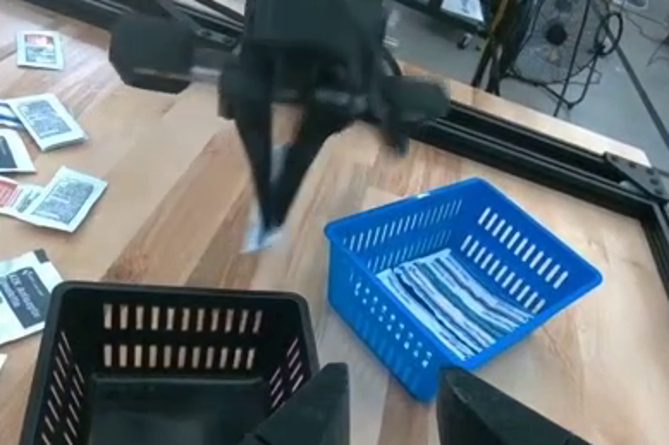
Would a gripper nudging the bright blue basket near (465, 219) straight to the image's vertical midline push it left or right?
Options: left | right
left
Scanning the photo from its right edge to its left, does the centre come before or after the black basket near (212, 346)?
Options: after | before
before
